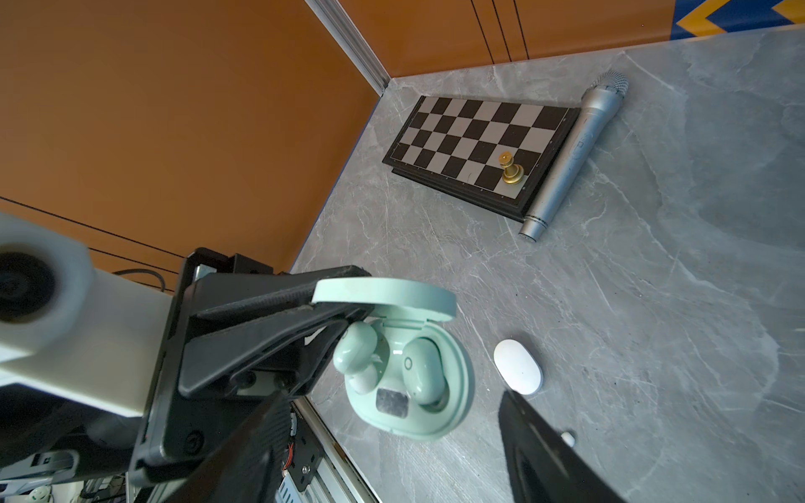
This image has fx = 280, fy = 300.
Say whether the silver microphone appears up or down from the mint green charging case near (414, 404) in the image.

Up.

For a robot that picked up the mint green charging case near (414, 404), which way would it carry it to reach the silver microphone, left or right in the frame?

Right.

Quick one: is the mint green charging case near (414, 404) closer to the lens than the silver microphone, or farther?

Closer.

